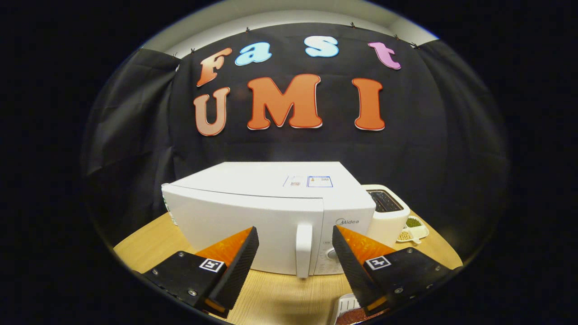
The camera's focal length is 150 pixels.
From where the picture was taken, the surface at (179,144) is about 77.3 cm away.
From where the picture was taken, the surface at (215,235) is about 22.3 cm away.
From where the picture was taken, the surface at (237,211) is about 18.9 cm away.
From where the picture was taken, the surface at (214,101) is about 65.9 cm away.
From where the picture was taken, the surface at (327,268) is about 21.0 cm away.
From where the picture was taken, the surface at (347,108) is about 57.0 cm away.
